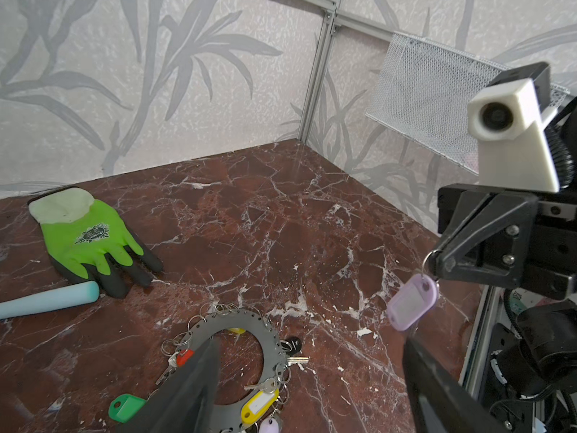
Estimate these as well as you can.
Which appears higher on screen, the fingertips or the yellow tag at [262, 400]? The fingertips.
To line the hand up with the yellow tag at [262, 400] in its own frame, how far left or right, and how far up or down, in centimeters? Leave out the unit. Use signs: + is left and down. (5.5, 22.7)
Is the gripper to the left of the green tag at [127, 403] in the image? No.
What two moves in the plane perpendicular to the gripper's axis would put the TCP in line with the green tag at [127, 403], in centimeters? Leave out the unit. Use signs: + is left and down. (19.7, 20.2)
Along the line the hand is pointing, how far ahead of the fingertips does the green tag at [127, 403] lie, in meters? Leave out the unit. 0.091
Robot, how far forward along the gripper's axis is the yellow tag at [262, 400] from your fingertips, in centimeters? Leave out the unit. 10.6
